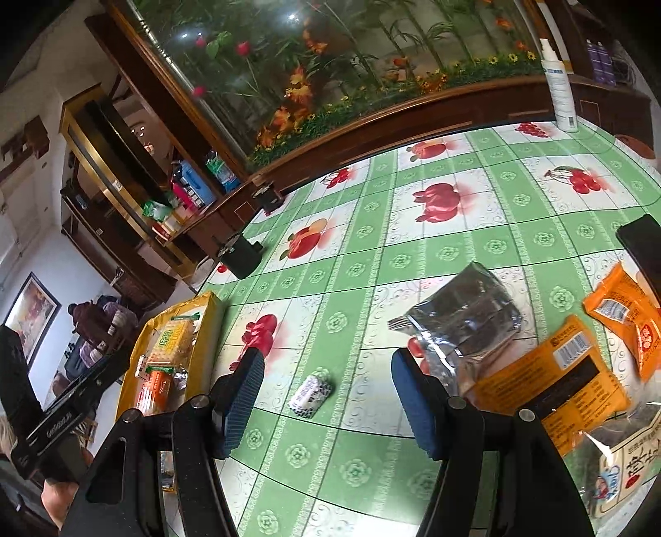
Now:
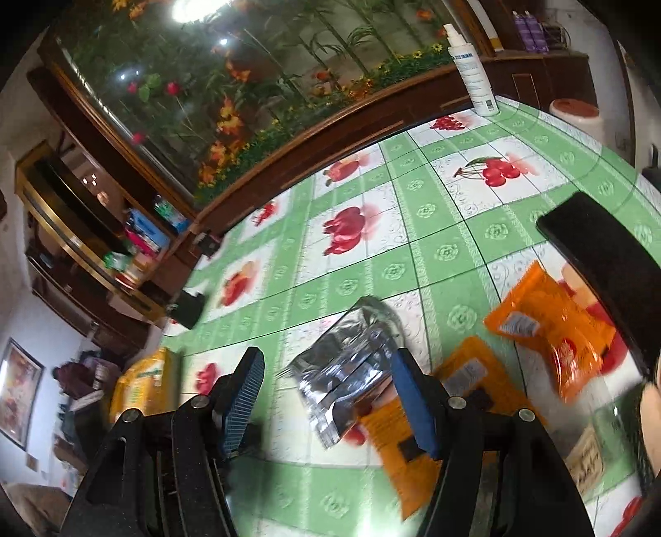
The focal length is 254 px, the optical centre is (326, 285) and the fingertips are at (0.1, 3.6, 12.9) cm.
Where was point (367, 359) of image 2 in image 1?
[492, 319]
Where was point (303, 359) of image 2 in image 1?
[419, 311]
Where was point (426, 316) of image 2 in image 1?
[531, 291]
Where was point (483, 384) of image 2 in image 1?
[590, 355]
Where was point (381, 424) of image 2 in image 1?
[502, 387]
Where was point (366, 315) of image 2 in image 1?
[483, 279]
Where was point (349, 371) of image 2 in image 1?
[476, 326]
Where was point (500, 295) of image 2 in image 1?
[591, 285]
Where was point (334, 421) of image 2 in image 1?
[457, 377]
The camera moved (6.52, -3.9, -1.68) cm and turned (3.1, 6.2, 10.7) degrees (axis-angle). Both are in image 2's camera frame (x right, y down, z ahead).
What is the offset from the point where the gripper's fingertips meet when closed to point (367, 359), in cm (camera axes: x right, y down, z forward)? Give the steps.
Match in image 1: (492, 319)
Lens distortion: too large to triangulate
Depth by eye ≈ 15.4 cm
Right of the camera ≈ 2.6 cm
Down from the camera ≈ 4.7 cm
Offset = (right, down, depth) - fingertips = (2.6, 4.7, 15.4) - (0.1, 3.6, 12.9) = (2.5, 1.1, 2.5) cm
Would closing now pinch that exact spot? no
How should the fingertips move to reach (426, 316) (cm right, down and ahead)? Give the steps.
Match in image 1: (531, 291)
Lens distortion: too large to triangulate
Depth by eye ≈ 18.5 cm
Right of the camera ≈ 7.7 cm
Down from the camera ≈ 2.4 cm
Offset = (right, down, depth) - fingertips = (7.7, 2.4, 18.5) - (0.1, 3.6, 12.9) = (7.6, -1.2, 5.6) cm
Would closing now pinch that exact spot? no
